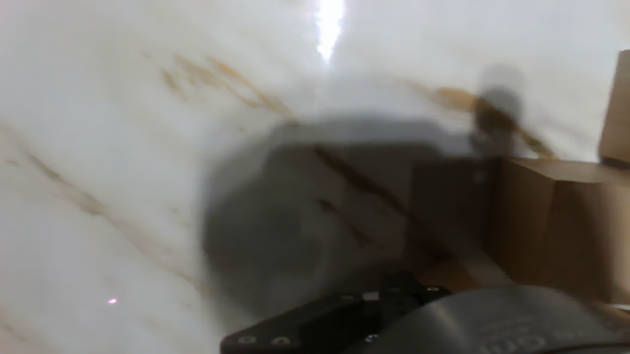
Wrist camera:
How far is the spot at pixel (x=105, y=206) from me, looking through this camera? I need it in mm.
253 mm or so.
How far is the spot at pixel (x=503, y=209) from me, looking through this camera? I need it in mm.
241 mm or so.
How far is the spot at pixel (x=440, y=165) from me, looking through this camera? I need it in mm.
252 mm or so.
